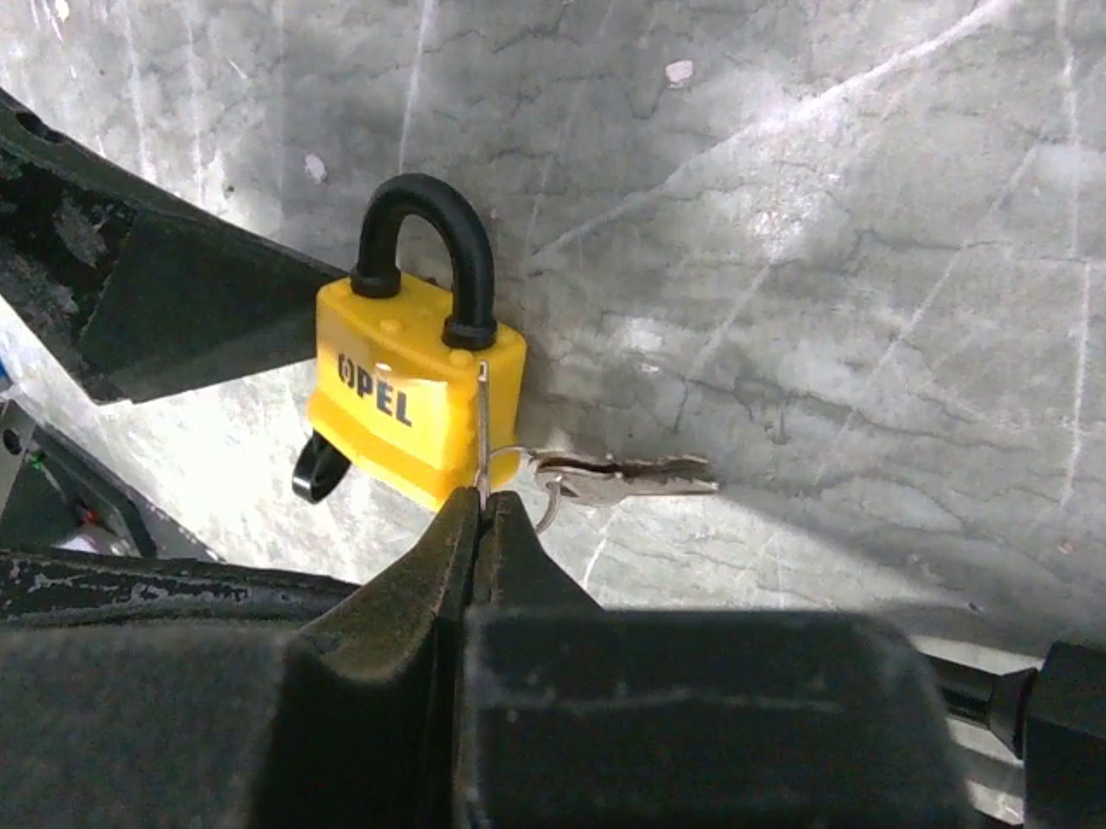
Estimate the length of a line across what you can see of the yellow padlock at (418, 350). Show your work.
Physical size ≈ 6.3 cm
Edge pixels: (399, 491), (441, 181)
Apparent size = √((441 − 399)² + (491 − 181)²) = 313 px
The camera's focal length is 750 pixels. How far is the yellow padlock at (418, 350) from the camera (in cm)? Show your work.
Distance = focal length × physical size / apparent size = 750 × 6.3 / 313 = 15.1 cm
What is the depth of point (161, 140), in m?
0.217
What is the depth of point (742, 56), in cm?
10.2
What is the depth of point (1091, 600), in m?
0.107
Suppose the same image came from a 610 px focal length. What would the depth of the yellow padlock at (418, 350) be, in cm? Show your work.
Distance = focal length × physical size / apparent size = 610 × 6.3 / 313 = 12.3 cm
